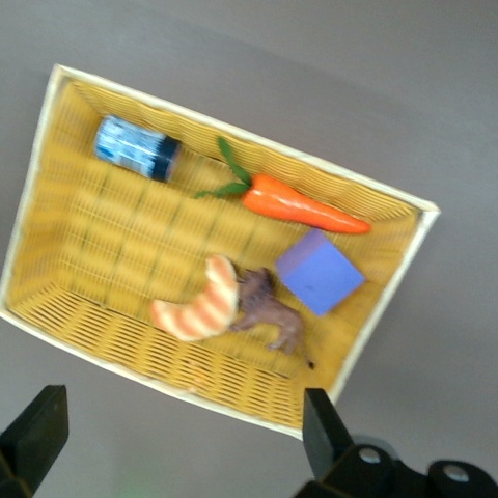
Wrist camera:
**Looking at the picture, what's the actual width of the yellow basket located at (x=108, y=239)?
[A] 38.3 centimetres [B] 55.8 centimetres [C] 26.4 centimetres**
A

**depth from camera for the yellow basket located at (x=108, y=239)
[A] 5.4 centimetres [B] 23.1 centimetres [C] 11.2 centimetres [D] 47.7 centimetres**
D

